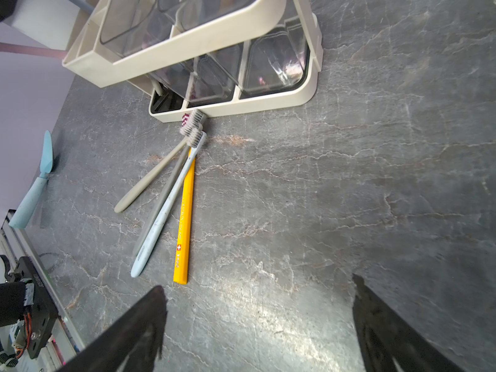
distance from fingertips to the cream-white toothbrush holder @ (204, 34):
0.152m.
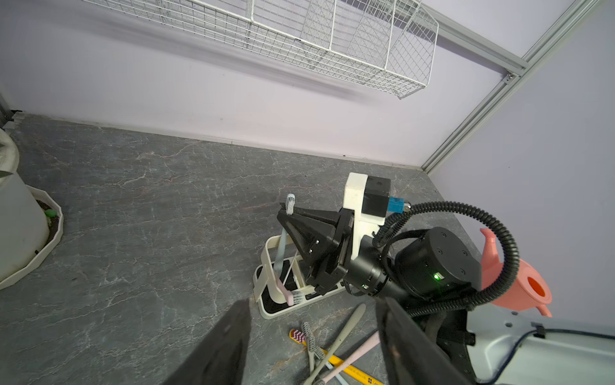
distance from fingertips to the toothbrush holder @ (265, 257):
0.228m.
